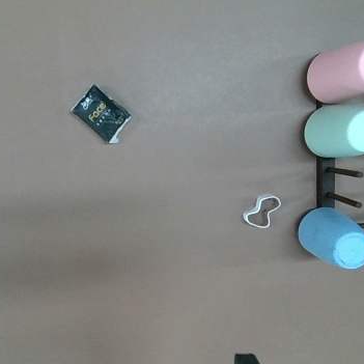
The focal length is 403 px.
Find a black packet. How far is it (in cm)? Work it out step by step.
Location: (101, 117)
Opposite edges: (82, 97), (121, 131)
Size in the image = √((121 - 82)² + (131 - 97)²) = 52 px
Physical size ≈ 7.5 cm
Distance = focal length × physical size / size in the image = 403 × 7.5 / 52 = 58.1 cm
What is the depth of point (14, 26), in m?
0.593
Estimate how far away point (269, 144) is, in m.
0.628
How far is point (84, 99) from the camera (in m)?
0.600
